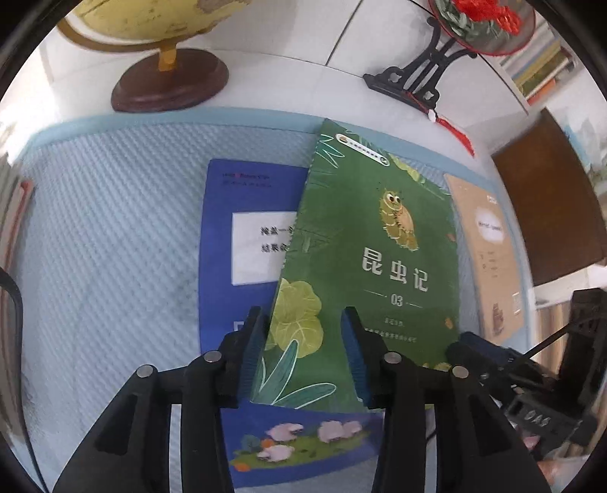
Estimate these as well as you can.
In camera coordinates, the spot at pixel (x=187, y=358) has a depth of 11 cm.
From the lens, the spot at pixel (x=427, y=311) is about 16 cm away.
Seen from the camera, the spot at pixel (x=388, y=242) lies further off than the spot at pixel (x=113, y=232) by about 5 cm.
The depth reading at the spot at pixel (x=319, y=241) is 15 cm.
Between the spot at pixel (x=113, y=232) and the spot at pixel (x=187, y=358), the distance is 9 cm.
